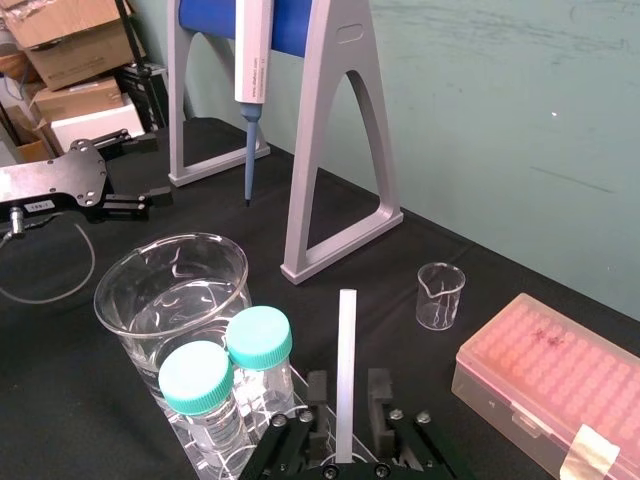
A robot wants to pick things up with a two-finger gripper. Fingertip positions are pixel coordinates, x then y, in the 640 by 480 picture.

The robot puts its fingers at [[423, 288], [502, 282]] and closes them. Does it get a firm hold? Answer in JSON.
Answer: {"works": false, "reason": "finger_hits_object"}

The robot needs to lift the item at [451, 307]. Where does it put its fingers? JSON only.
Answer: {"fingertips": [[403, 295], [471, 309]]}

